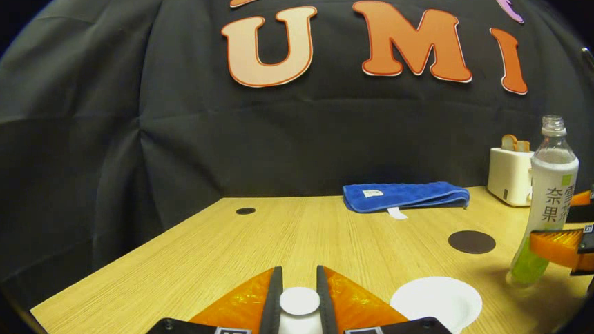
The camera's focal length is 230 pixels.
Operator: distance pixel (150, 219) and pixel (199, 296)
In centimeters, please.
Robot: 59.0 centimeters
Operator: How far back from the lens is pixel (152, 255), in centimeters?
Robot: 32.0 centimeters
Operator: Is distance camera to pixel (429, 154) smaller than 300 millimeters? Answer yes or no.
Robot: no
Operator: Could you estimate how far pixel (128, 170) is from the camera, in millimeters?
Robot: 577 millimeters
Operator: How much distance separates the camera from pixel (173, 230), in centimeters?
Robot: 45.7 centimeters
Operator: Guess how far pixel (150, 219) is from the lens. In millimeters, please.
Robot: 655 millimeters
